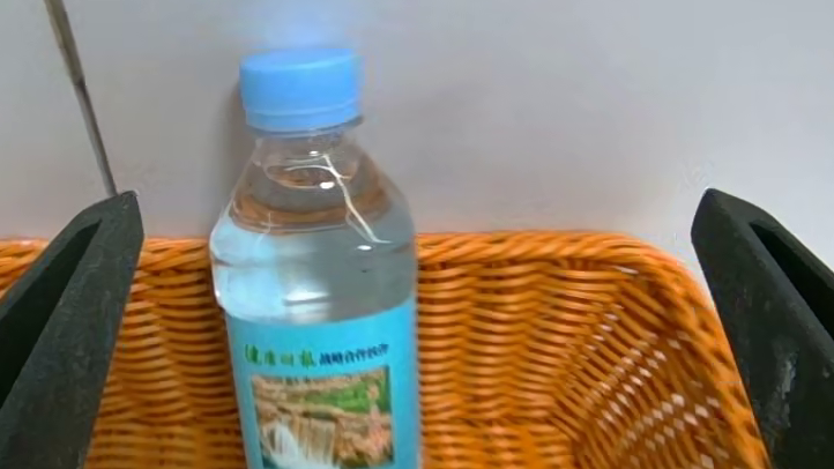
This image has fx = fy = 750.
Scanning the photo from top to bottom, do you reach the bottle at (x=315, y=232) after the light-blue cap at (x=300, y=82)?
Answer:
Yes
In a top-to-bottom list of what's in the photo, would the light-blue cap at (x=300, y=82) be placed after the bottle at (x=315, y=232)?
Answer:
No
